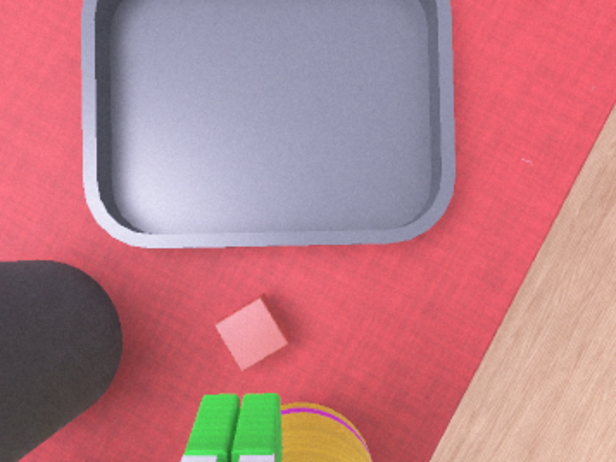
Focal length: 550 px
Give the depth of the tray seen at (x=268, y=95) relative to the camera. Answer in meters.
0.263 meters
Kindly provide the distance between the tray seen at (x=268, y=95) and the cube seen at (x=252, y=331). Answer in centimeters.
11.1 centimeters
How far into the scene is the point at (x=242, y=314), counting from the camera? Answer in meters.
0.238 meters
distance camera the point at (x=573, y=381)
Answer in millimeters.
968 millimeters
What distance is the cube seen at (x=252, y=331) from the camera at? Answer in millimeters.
238 millimeters
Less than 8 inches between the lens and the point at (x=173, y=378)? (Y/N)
N
